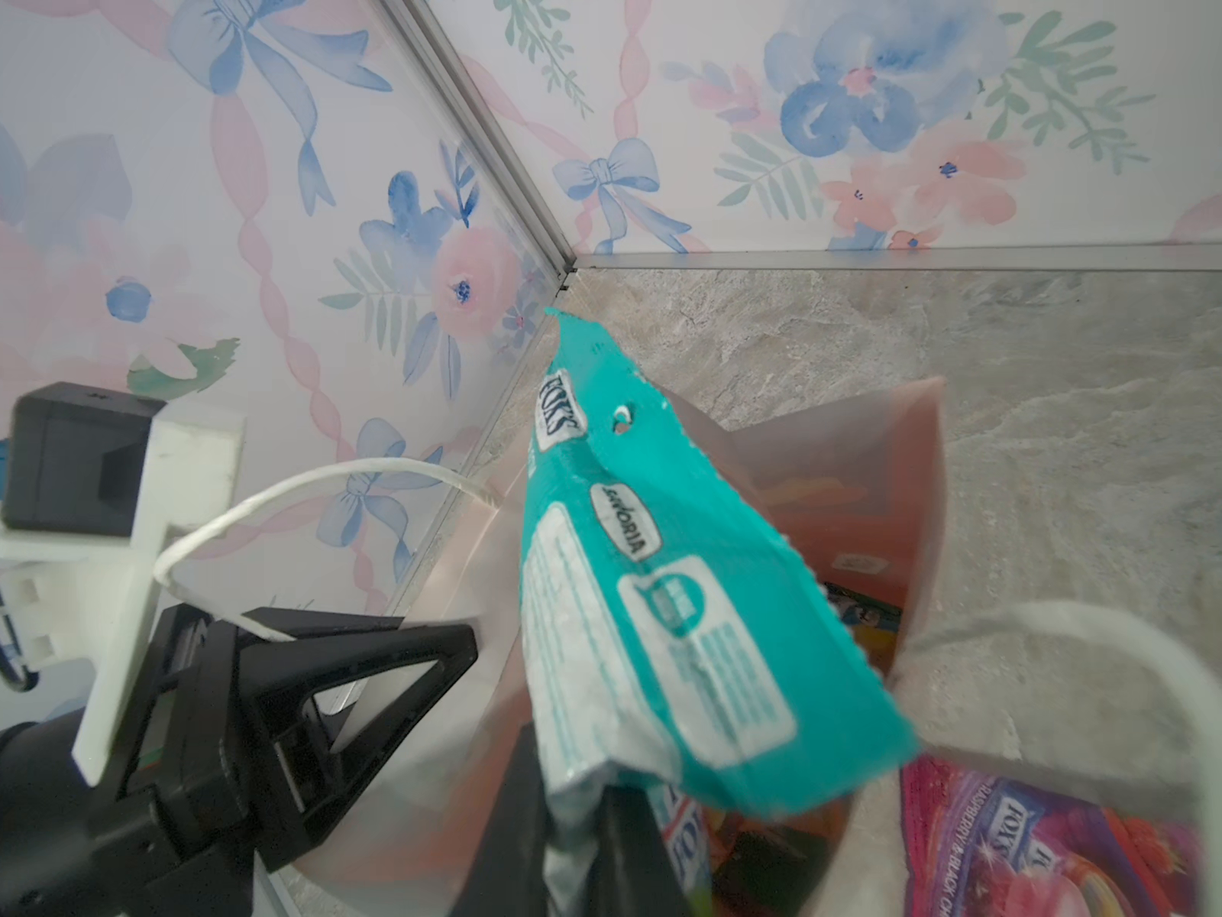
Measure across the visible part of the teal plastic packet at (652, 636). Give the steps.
True span ≈ 8.8 cm
Edges: (540, 386), (729, 809)
Apparent span = √((729 - 540)² + (809 - 386)²) = 463 px
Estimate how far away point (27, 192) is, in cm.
34.9
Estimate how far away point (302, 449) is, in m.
0.528
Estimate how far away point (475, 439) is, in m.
0.704
